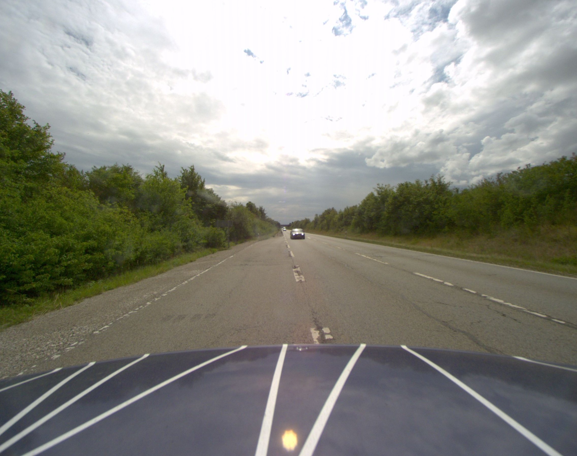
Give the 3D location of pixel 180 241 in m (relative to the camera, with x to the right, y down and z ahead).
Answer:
(-7.26, 0.89, 15.36)

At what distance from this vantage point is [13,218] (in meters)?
6.50

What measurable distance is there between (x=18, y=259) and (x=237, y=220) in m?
25.8

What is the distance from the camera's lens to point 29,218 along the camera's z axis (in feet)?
22.0

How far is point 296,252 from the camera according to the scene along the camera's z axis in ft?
52.3

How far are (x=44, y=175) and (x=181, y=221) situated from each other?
29.6 ft

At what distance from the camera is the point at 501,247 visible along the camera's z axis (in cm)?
1283

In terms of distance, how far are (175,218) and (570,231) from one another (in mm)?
22626

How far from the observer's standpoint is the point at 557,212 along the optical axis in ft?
42.3

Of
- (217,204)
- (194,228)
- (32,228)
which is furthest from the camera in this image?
(217,204)

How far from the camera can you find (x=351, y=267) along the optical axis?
9.64 m

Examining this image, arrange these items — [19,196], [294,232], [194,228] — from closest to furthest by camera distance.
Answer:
1. [19,196]
2. [194,228]
3. [294,232]

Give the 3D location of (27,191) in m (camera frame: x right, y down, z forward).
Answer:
(-10.83, -1.51, 9.40)

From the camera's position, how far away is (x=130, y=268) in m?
9.87

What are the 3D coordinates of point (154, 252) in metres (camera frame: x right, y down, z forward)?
(-6.75, 1.23, 11.49)

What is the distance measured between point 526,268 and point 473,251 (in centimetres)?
498

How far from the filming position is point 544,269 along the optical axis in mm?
8744

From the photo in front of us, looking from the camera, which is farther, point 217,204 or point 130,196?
point 217,204

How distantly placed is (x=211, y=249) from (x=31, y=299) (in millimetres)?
13343

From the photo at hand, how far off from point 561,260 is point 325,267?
957 centimetres

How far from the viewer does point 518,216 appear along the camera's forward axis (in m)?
13.9

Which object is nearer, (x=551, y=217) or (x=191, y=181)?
(x=551, y=217)

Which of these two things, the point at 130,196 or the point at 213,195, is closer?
the point at 130,196
